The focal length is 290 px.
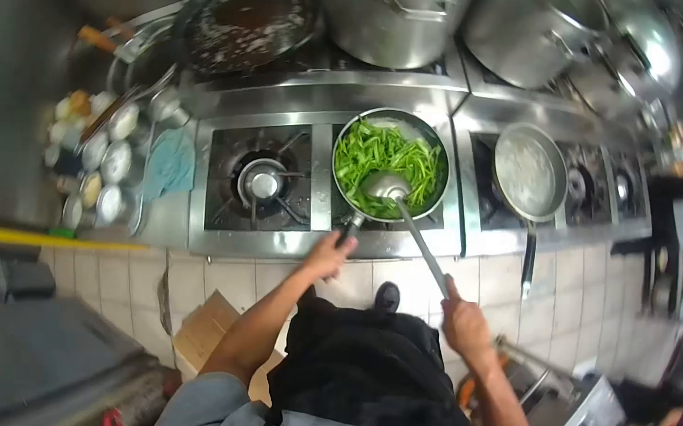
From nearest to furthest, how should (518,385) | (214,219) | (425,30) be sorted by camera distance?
1. (425,30)
2. (214,219)
3. (518,385)

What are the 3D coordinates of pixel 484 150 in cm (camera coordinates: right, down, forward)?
(43.3, -18.5, 79.3)

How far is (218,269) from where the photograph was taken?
141.7cm

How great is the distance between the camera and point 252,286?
1471 millimetres

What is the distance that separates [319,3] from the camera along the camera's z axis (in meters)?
0.571

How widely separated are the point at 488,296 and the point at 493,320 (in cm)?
14.9

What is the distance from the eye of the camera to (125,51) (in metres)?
0.712

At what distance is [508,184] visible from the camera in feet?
2.381

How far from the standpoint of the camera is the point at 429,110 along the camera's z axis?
82.0 cm

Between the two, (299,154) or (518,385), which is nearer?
(299,154)

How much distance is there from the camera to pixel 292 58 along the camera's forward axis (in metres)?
0.635

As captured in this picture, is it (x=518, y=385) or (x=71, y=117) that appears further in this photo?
(x=518, y=385)

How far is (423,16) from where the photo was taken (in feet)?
1.381

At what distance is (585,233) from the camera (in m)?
0.817

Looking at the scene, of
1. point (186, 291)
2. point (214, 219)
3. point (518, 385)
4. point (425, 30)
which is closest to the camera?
point (425, 30)

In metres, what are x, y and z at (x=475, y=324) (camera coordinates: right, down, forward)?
(0.224, 0.185, 0.427)

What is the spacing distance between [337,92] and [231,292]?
1180mm

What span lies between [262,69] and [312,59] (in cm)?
12.6

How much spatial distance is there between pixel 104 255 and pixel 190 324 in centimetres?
76.7

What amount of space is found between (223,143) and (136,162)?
0.291 metres

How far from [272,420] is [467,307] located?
0.361m

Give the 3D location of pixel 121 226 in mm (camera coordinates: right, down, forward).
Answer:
(-708, 49, 752)
